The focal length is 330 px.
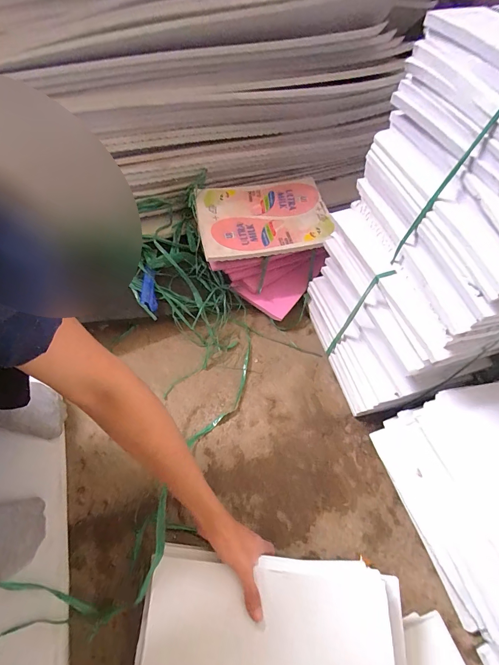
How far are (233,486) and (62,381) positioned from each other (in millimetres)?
340

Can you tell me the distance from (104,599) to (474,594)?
48.7cm

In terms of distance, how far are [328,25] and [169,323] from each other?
58.5 cm

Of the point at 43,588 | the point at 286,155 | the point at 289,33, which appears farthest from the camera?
the point at 286,155

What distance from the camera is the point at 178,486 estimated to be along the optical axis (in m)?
0.346

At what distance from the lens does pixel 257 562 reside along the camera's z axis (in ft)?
1.278

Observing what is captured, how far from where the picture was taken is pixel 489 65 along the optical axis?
0.310m

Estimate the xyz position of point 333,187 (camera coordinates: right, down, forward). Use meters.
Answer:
(0.207, -0.363, 0.843)

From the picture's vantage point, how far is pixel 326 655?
34.4 cm

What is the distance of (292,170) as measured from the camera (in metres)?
0.772

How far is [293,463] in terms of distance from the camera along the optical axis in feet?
1.766

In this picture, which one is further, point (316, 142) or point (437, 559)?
point (316, 142)

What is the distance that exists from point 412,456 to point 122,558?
44.8cm

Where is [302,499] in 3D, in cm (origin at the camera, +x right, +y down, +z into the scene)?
(8.2, 26.6, 51.6)

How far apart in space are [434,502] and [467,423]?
129 mm

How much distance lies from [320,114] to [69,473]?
88.8 centimetres

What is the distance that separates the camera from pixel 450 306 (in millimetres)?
390

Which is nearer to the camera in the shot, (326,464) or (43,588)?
(43,588)

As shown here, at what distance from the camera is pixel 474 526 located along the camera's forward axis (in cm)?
43.5

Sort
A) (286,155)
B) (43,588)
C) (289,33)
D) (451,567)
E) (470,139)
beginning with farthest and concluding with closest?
(286,155) > (289,33) > (451,567) > (43,588) > (470,139)

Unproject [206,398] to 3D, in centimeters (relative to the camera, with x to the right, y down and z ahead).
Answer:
(-8.1, 12.3, 58.8)

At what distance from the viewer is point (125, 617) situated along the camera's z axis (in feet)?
1.314

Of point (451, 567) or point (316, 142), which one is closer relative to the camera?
point (451, 567)
